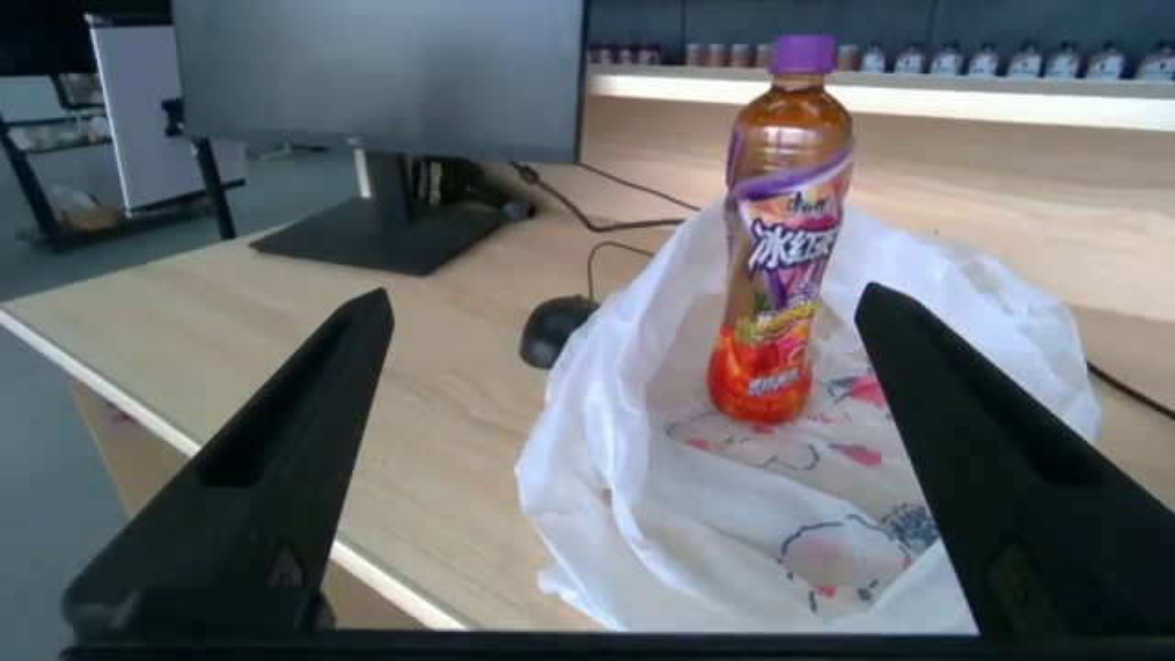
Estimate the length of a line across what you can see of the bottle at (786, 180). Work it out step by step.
Actual size ≈ 21.3 cm
Edge pixels: (747, 418), (811, 36)
Size in the image = sqrt((811 - 747)^2 + (418 - 36)^2) = 387 px
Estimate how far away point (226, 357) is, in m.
0.48
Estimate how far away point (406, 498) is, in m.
0.34
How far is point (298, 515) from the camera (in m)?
0.08
